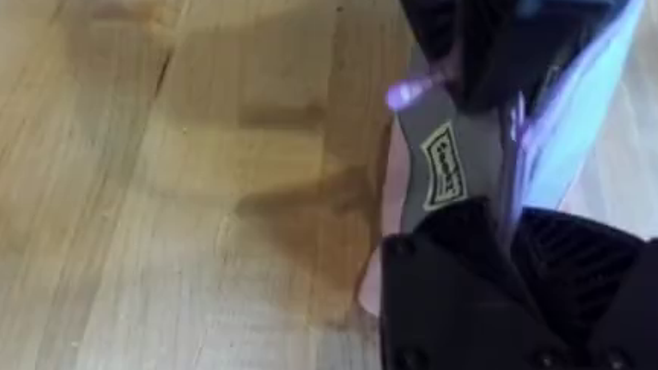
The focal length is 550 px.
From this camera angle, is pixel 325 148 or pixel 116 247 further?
pixel 325 148

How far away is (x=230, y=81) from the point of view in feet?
1.015

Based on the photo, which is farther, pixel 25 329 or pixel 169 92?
pixel 169 92

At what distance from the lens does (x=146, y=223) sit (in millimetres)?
267

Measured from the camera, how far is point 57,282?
0.250m

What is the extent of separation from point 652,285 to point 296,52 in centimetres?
23.5

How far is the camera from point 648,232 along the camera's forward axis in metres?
0.292

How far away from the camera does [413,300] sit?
0.137 meters

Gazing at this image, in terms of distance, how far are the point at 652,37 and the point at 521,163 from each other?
0.271 m

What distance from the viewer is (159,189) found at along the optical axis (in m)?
0.275

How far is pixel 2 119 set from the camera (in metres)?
0.285

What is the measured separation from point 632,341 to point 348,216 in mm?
168

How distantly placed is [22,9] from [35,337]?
184 millimetres

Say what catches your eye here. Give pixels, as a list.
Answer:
- small rectangular label (445, 169)

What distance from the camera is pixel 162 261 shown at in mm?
259

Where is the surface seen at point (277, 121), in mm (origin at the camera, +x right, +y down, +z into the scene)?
(-27, -34, 300)

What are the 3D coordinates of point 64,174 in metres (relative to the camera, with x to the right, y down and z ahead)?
(-0.125, -0.005, 0.274)

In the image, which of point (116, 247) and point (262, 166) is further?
point (262, 166)
